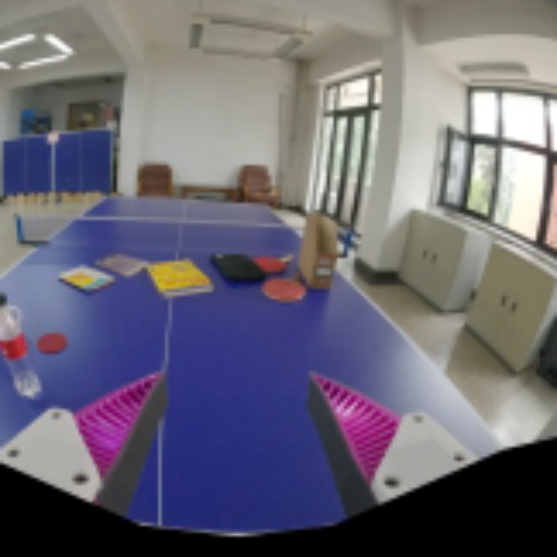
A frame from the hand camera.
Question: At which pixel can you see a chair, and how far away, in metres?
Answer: <256, 183>, 6.27 m

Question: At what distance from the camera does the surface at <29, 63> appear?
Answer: 3.12 m

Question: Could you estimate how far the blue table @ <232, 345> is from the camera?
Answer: 0.79 m

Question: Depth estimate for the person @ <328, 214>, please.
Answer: No person in view

